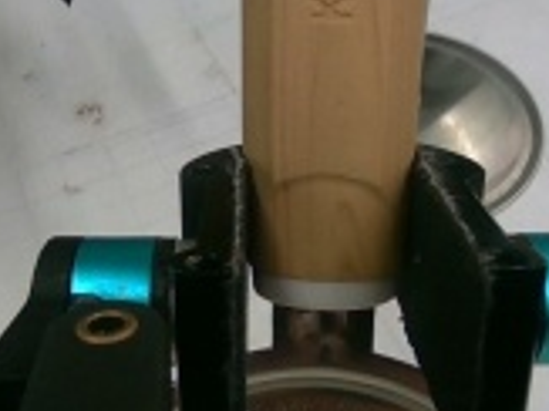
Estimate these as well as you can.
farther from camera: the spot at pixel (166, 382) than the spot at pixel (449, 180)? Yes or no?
no
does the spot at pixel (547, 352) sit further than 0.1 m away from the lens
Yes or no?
no
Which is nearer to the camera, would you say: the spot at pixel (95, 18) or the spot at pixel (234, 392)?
spot at pixel (234, 392)
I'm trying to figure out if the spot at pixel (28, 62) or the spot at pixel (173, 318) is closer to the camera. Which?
spot at pixel (173, 318)
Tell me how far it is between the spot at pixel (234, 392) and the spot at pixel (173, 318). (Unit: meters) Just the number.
0.010
